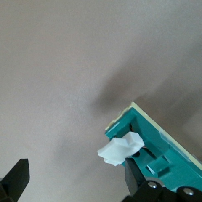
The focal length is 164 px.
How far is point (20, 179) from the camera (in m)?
0.130
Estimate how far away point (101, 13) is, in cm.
16.8
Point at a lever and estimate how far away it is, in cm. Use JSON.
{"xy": [120, 150], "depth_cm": 14.6}
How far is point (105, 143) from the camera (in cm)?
21.4
